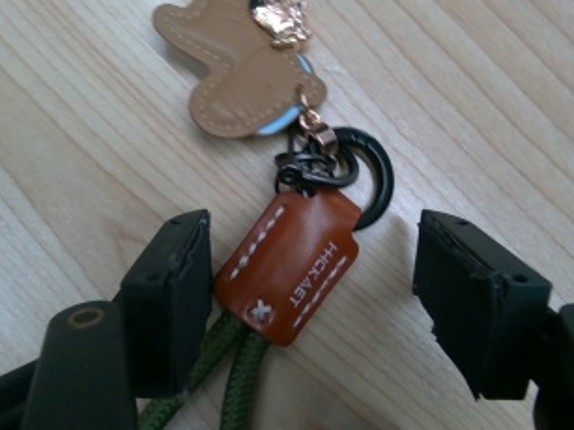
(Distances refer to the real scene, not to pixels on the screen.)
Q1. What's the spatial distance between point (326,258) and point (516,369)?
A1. 4.7 centimetres

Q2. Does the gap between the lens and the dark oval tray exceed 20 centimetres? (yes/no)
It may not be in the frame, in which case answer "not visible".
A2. not visible

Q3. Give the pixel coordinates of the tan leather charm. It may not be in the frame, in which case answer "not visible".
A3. (243,62)

